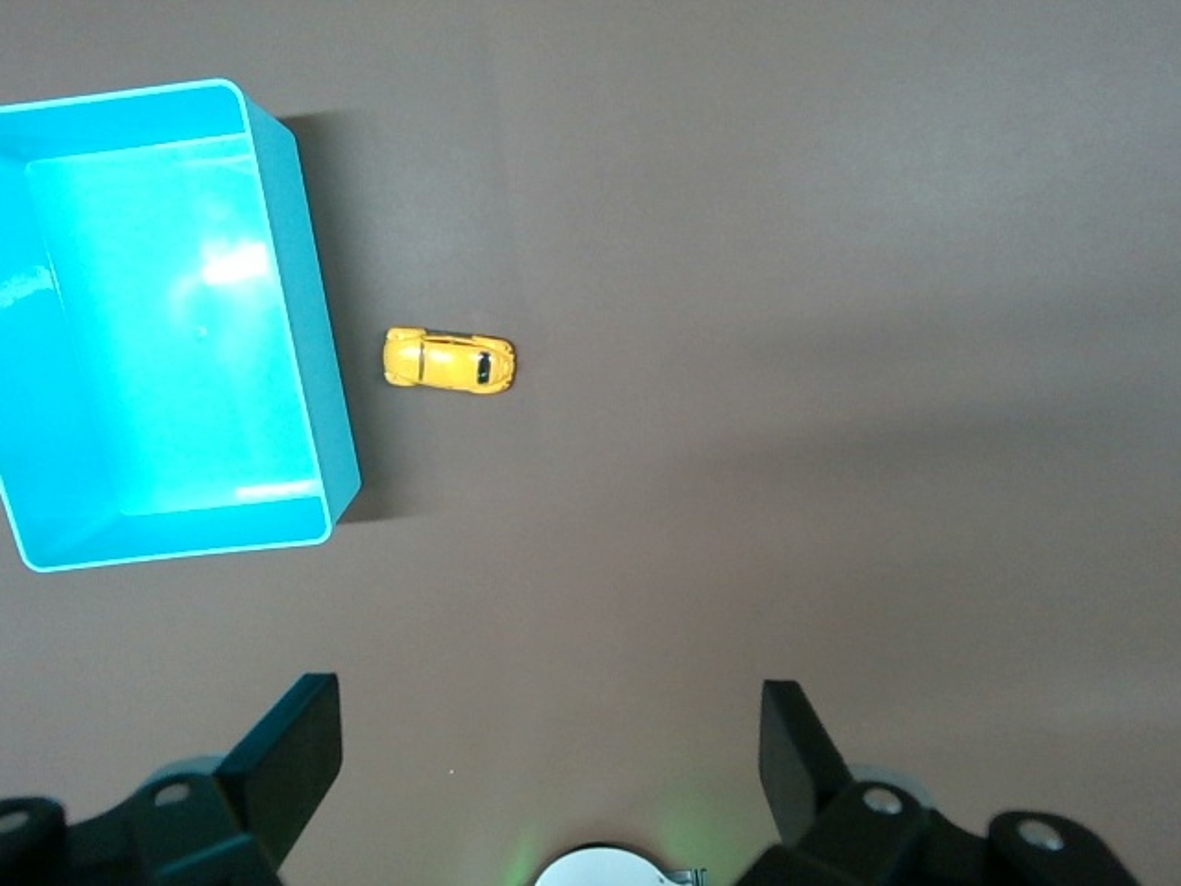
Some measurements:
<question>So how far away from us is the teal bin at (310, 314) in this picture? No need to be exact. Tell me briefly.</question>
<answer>Looks like 537 mm.</answer>
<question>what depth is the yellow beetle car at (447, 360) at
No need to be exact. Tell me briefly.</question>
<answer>Approximately 567 mm.</answer>
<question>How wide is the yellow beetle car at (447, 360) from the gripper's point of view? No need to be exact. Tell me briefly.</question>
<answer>I'd estimate 43 mm.</answer>
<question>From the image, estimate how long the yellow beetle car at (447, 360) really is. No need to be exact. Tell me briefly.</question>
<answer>Best guess, 107 mm.</answer>
